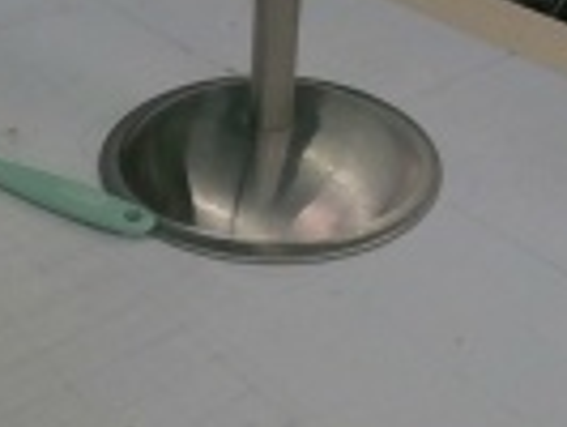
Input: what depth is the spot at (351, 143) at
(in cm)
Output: 41.7 cm
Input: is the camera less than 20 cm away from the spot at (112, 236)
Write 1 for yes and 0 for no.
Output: 0
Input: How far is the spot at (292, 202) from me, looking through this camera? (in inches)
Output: 15.0 in
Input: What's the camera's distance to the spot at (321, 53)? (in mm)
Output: 504 mm
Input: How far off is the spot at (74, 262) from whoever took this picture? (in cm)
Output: 35.1 cm
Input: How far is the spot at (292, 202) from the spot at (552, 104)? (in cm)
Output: 15.7 cm
